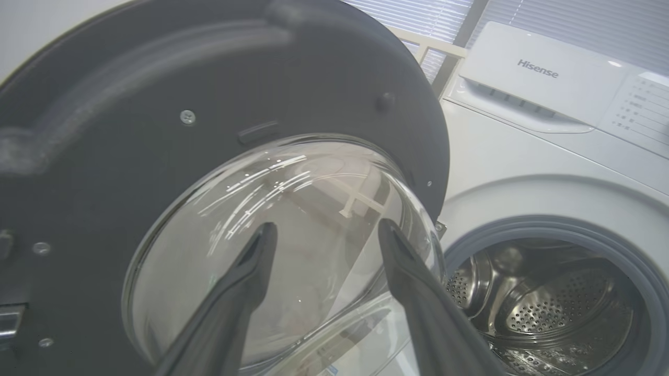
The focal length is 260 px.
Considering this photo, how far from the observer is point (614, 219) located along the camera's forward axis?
29.9 cm

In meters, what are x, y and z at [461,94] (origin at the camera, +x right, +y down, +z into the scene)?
(0.186, -0.131, 0.373)

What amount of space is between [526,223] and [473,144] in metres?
0.13

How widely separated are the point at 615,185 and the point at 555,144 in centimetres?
8.0

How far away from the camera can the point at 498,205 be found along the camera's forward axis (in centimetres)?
36.1

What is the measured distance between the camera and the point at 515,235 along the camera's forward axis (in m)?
0.36

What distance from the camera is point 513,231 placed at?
358mm

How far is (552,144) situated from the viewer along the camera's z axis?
0.33 meters

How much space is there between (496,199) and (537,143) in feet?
0.29

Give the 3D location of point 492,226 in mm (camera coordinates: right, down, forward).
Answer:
(228, 62, 369)

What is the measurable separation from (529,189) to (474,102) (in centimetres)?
14.1

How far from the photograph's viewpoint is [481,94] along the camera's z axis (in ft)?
1.19

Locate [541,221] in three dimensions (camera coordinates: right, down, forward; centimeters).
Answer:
(27.7, 5.0, 33.8)

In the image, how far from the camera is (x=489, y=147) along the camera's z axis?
360 millimetres

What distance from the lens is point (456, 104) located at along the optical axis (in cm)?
37.8

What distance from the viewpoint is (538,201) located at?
0.34 m
